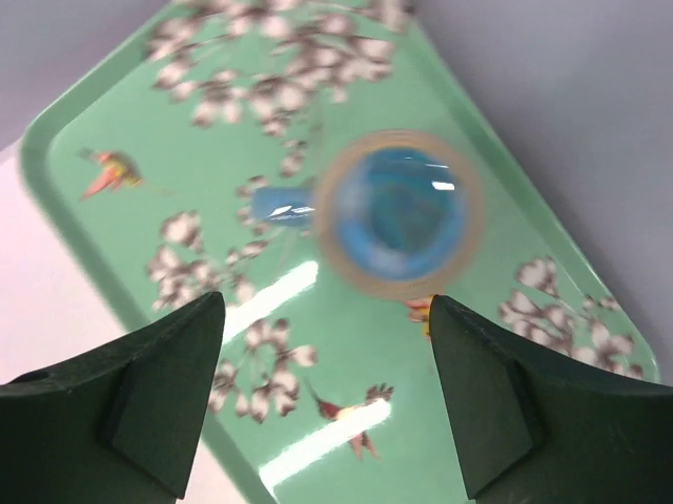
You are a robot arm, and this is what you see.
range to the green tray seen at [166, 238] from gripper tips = 0.22 meters
